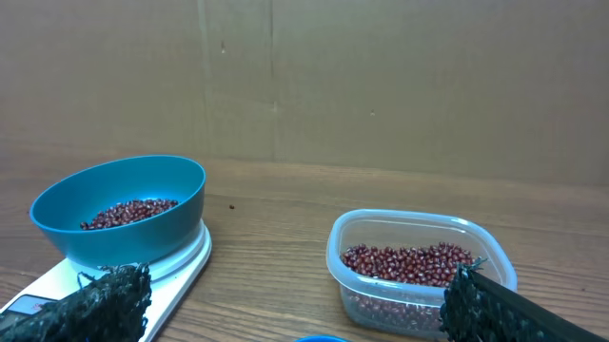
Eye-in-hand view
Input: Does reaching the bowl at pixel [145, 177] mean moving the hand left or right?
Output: Left
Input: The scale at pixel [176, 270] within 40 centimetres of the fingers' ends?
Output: Yes
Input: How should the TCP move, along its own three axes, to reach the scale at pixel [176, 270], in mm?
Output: 133 millimetres to the left, 159 millimetres down, 177 millimetres forward
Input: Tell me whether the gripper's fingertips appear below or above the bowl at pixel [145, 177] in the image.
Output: Below
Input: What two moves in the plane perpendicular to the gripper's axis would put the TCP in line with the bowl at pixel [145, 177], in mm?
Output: 211 millimetres to the left, 108 millimetres down
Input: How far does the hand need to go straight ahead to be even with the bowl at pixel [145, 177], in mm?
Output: 295 millimetres
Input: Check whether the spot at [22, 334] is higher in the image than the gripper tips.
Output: No
